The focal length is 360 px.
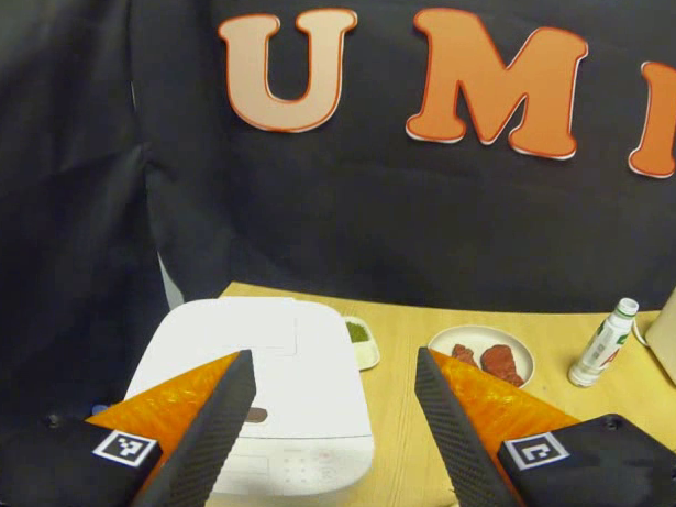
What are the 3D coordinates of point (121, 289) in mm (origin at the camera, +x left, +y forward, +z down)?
(590, 832, 129)

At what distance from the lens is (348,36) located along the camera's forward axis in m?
0.58

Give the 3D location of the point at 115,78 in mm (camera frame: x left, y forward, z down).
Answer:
(559, 644, -475)

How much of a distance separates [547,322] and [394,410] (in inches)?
17.32

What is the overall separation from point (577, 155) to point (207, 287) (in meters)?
1.10

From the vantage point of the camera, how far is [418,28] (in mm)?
528

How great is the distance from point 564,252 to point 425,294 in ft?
1.12

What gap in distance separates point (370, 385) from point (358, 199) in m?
0.43

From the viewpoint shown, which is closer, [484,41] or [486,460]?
[486,460]

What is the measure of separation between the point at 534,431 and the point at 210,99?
2.999ft

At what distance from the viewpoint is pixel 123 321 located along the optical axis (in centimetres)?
85.5

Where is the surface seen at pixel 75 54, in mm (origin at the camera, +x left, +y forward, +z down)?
(591, 493, -477)

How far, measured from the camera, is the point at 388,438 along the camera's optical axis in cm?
43.7

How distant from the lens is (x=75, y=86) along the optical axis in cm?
53.2

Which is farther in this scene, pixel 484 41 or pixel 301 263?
pixel 301 263

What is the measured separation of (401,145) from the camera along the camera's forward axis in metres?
0.66

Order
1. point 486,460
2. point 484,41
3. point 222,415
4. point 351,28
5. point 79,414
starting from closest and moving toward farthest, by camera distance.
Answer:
point 486,460
point 222,415
point 484,41
point 351,28
point 79,414

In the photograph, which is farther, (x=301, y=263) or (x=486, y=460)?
(x=301, y=263)

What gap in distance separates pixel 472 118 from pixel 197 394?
2.187ft

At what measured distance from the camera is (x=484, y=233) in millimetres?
695

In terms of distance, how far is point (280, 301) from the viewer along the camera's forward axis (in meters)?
0.47

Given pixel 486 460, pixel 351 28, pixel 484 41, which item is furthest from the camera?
pixel 351 28

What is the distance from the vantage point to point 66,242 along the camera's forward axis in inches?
24.51
